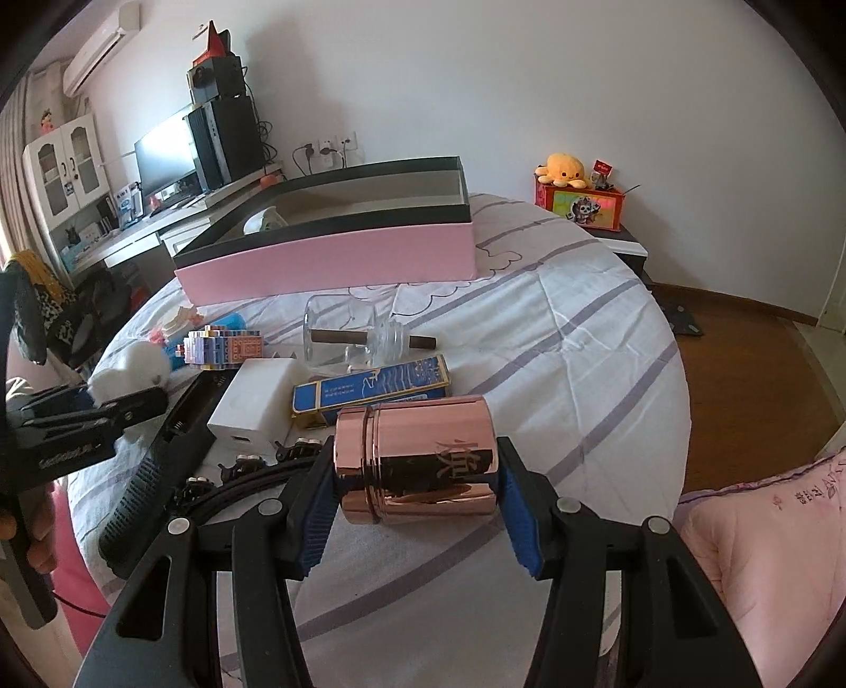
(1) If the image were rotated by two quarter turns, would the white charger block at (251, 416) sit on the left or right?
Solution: right
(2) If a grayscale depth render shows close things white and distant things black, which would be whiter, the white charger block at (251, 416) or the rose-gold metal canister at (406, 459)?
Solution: the rose-gold metal canister
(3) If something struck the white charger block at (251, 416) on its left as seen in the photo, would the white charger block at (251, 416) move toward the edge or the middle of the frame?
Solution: the middle
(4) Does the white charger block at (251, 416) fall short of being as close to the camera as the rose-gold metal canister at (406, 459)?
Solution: yes
